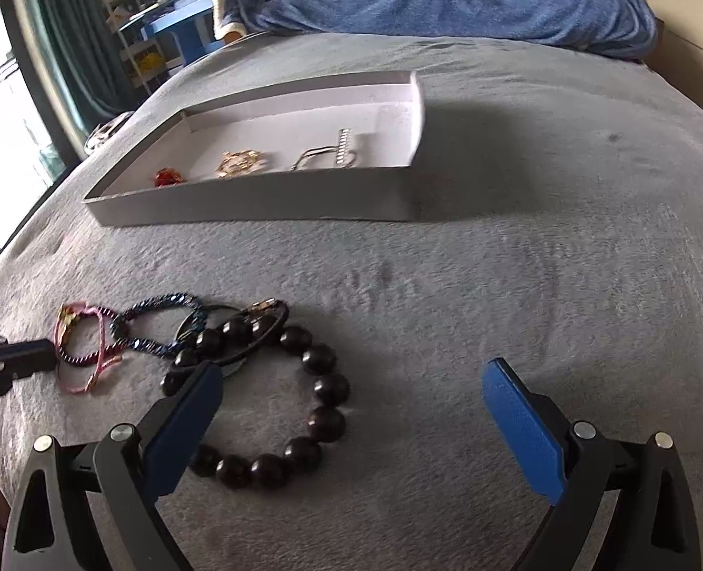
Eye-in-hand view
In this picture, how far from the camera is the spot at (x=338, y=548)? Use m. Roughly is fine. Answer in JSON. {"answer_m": 0.09}
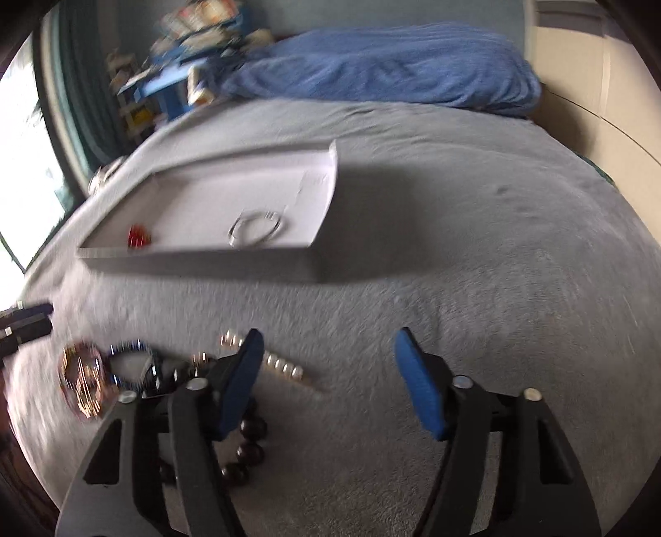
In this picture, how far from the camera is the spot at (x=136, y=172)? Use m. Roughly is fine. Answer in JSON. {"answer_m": 0.42}
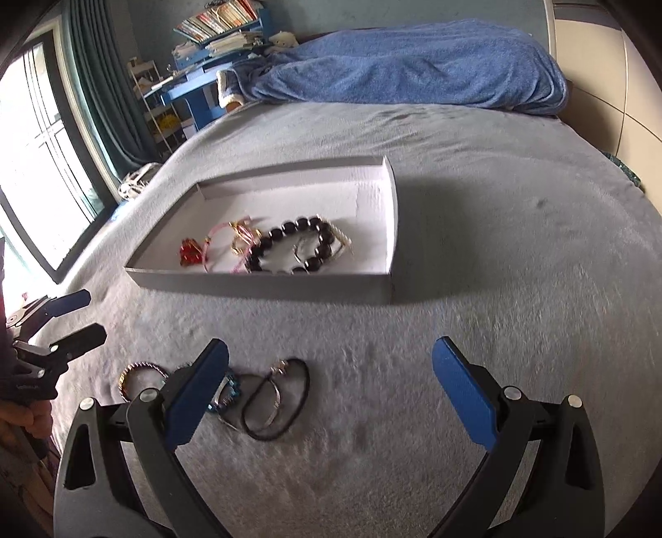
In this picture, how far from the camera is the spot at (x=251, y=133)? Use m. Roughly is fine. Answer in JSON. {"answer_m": 0.61}
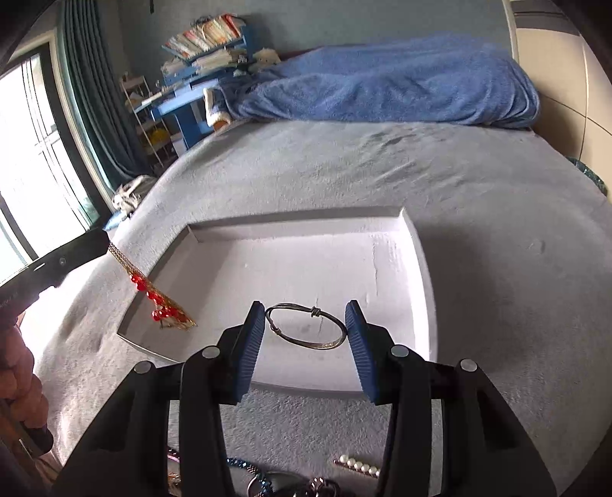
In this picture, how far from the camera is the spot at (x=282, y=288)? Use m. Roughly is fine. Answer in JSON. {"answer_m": 0.24}
